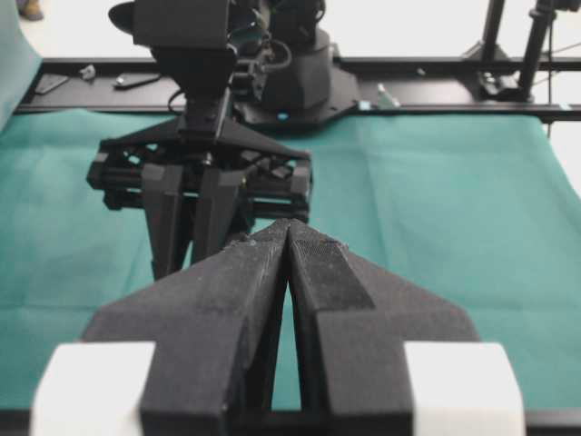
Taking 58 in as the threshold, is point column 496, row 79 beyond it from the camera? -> nope
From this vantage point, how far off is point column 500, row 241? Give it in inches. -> 20.6
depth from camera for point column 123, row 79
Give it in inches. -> 30.4
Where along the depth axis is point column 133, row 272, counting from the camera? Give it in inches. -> 19.6
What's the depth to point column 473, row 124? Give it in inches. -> 26.8
